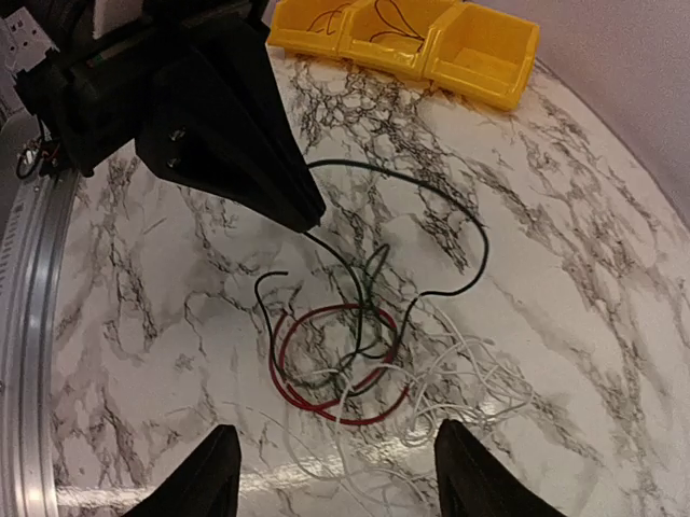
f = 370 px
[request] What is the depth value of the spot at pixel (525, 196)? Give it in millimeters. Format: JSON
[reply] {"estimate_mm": 338}
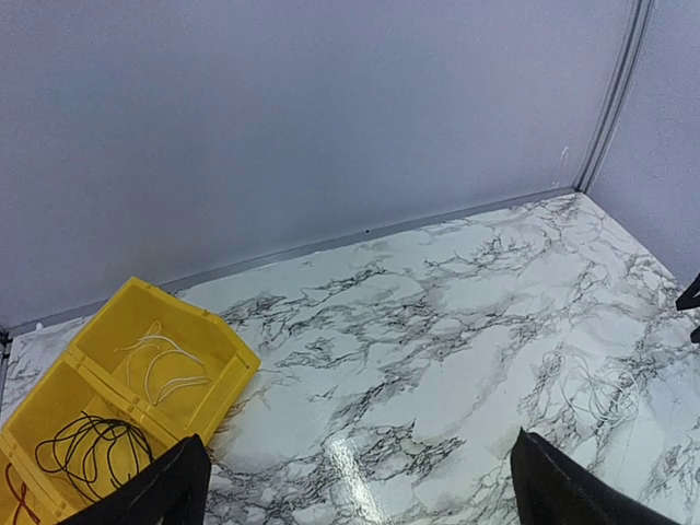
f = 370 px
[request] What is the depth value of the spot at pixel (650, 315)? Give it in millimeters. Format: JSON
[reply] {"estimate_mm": 458}
